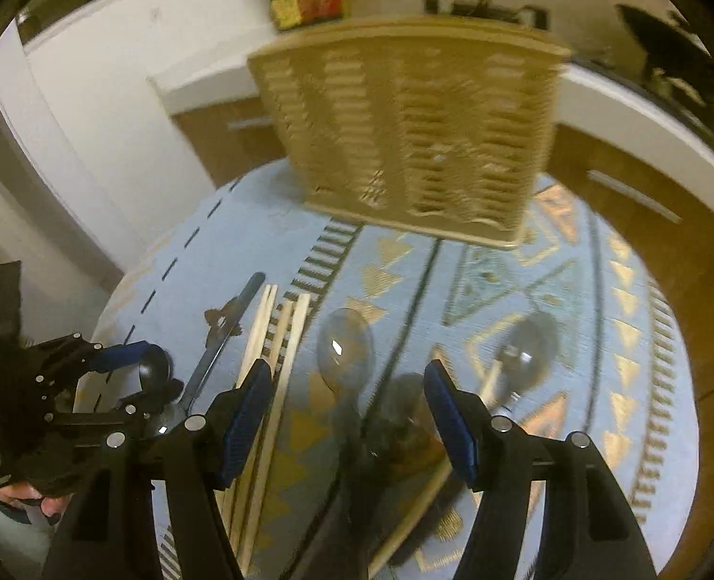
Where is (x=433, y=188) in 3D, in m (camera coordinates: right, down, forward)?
(0.045, -0.060, 0.162)

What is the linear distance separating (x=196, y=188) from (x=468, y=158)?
1.832 ft

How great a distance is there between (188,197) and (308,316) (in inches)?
18.66

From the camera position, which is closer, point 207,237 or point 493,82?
point 493,82

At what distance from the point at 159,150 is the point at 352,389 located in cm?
52.5

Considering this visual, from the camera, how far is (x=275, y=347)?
0.19 m

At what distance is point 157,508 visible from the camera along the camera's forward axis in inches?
5.04

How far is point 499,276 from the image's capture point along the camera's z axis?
0.621 feet

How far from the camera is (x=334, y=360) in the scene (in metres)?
0.18

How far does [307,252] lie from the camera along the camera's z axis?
0.759 ft

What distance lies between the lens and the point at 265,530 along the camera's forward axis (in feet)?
0.42

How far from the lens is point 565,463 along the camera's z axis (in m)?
0.05

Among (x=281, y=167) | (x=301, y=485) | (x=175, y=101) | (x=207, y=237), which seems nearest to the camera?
(x=301, y=485)

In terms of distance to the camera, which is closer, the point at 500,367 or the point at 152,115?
the point at 500,367

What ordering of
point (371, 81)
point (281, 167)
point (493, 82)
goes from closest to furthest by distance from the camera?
1. point (493, 82)
2. point (371, 81)
3. point (281, 167)

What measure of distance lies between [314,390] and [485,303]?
4.89 inches

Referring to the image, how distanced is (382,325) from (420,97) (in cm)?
13.6

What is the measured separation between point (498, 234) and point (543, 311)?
6.1 centimetres

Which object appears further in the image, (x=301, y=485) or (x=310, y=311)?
(x=310, y=311)

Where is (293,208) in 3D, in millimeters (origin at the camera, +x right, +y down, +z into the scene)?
(-60, -77, 264)

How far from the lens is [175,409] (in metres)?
0.18

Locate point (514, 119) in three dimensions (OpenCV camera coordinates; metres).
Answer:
(0.072, -0.078, 0.102)

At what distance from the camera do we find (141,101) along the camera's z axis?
0.31 meters
